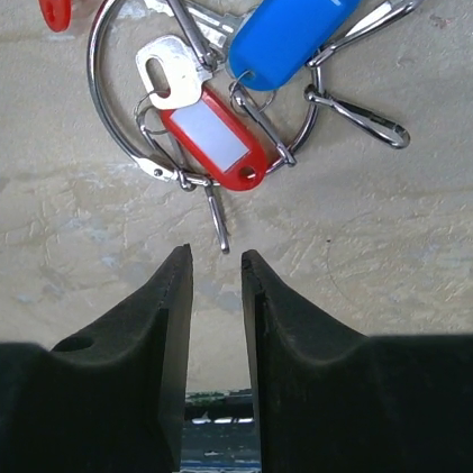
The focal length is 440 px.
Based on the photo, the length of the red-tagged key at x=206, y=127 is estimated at 0.039m.
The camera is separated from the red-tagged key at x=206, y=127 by 0.163m.
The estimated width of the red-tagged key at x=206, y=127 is 0.023m.
